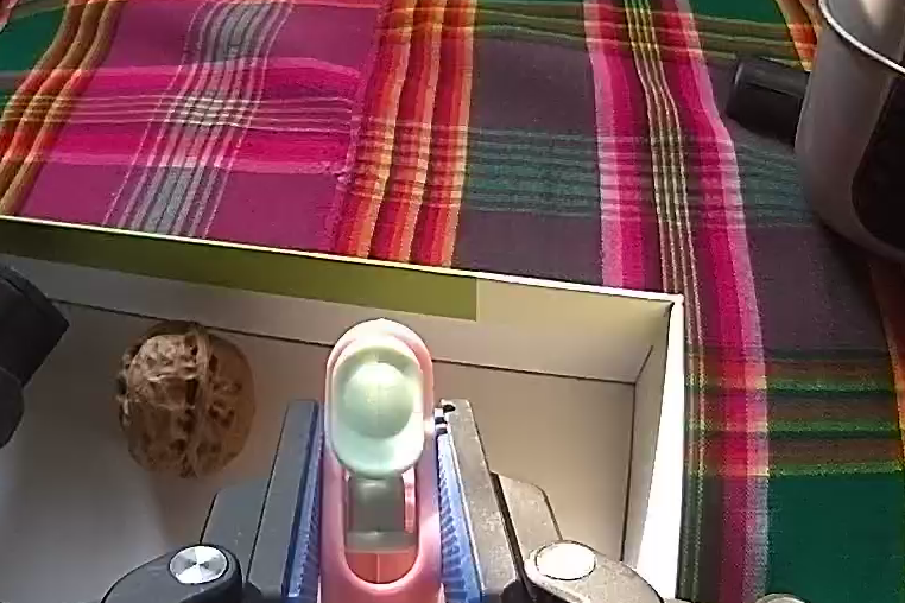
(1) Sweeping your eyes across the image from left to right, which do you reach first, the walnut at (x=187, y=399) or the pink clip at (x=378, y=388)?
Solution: the walnut
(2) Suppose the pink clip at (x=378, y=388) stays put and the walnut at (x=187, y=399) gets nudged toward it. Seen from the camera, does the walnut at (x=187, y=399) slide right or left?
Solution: right
